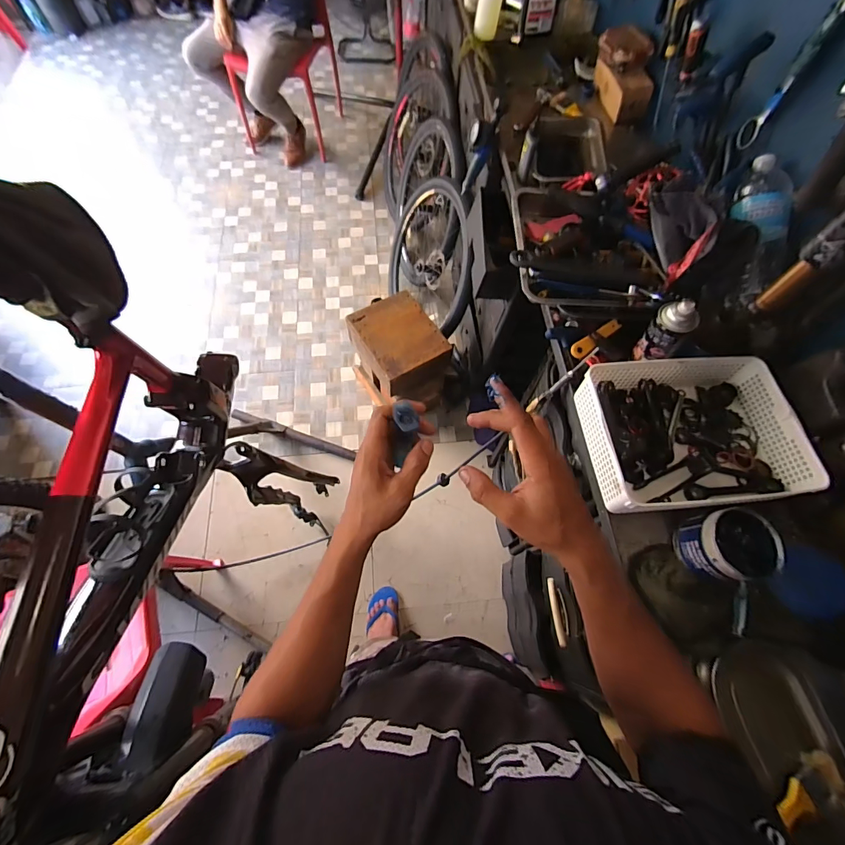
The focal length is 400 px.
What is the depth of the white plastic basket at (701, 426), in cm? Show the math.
Endpoints: (585, 442), (800, 421)
True size ≈ 36.6 cm
Size in the image = sqrt((800 - 585)^2 + (442 - 421)^2) = 216 px
Depth = focal length * true size / size in the image = 400 * 36.6 / 216 = 67.8 cm
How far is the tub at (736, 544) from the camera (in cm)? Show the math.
Endpoints: (672, 542), (783, 543)
True size ≈ 17.0 cm
Size in the image = sqrt((783 - 672)^2 + (543 - 542)^2) = 111 px
Depth = focal length * true size / size in the image = 400 * 17.0 / 111 = 61.3 cm
